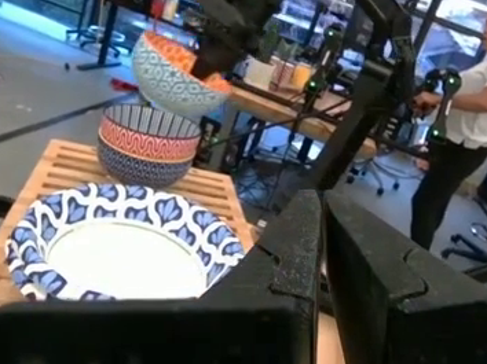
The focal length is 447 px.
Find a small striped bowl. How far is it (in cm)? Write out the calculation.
Pixel: (149, 143)
Edges: (98, 132), (191, 161)
Span in the image = √((191 - 98)² + (161 - 132)²) = 97 px
Actual span ≈ 11.5 cm
Depth = focal length × actual span / span in the image = 447 × 11.5 / 97 = 53.0 cm
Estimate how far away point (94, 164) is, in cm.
58.1
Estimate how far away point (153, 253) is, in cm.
41.3
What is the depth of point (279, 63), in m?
2.375
